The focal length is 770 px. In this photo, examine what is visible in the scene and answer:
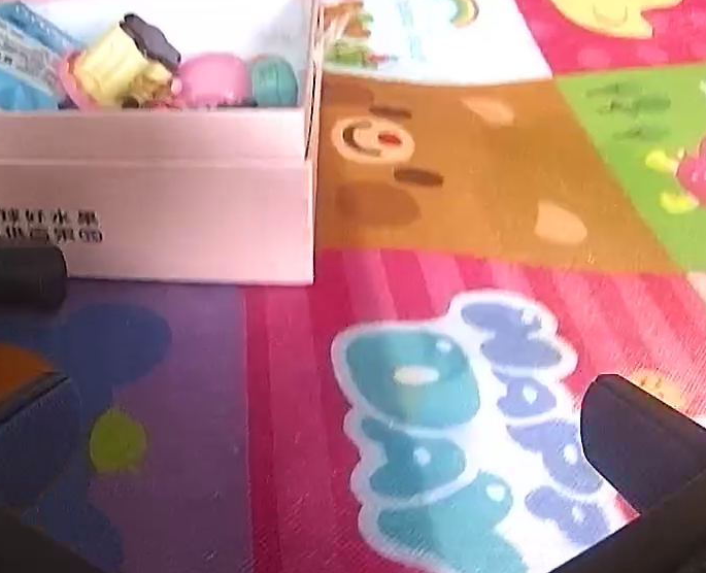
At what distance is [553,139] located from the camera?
1.391ft

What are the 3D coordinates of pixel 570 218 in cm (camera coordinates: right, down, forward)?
(10.4, -3.1, 35.8)

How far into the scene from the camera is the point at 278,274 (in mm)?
279

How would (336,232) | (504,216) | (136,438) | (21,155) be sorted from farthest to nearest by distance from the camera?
(504,216), (336,232), (21,155), (136,438)

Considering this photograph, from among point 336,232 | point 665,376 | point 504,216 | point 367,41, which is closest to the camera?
point 665,376

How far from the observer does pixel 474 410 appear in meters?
0.24

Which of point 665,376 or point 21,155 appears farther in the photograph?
point 665,376

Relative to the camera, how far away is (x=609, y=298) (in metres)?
0.31

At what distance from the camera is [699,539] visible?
0.07m

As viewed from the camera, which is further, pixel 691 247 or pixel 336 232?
pixel 691 247

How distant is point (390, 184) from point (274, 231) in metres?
0.09

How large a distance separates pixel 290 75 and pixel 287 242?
0.14m

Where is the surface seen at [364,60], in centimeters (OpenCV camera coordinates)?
(0.8, -14.7, 48.7)

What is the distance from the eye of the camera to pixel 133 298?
0.27 m

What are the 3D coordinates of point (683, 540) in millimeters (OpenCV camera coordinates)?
(32, 26, 68)

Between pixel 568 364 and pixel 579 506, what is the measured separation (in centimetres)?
6.7

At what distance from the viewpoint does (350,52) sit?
1.627ft

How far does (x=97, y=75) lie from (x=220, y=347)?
0.554 ft

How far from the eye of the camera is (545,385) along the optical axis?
25.9 centimetres

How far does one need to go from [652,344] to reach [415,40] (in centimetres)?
29.7

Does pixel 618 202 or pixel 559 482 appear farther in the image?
pixel 618 202

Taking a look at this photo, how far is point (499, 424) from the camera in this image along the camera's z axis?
0.780ft

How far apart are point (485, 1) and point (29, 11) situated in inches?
12.89
